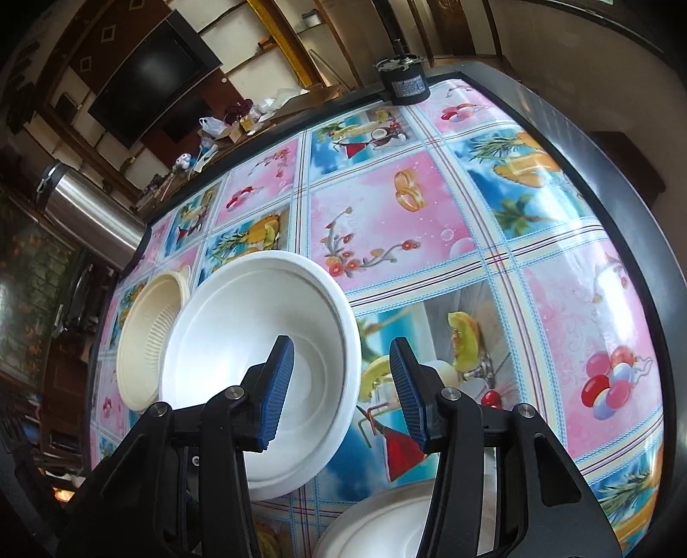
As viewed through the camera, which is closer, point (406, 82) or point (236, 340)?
point (236, 340)

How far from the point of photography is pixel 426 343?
14.8cm

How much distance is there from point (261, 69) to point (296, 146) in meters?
1.919

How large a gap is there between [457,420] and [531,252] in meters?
0.128

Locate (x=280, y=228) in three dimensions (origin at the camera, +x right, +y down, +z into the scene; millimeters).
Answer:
(-59, -52, 253)

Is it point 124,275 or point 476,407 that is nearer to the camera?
point 476,407

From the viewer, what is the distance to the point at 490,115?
207 millimetres

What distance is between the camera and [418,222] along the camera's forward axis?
188 millimetres

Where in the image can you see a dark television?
(155, 80)

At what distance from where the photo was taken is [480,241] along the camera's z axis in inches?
6.22

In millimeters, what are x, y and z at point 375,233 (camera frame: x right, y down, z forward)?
(27, -37, 202)

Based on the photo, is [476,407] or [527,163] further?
[527,163]

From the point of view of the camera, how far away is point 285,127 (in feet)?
1.230

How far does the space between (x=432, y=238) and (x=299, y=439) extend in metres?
0.163

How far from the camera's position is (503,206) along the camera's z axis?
0.159 meters

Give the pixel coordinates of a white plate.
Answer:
[378, 524]

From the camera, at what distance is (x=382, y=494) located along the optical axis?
8.3cm

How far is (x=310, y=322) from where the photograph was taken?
0.580 ft

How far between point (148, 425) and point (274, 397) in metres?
0.046
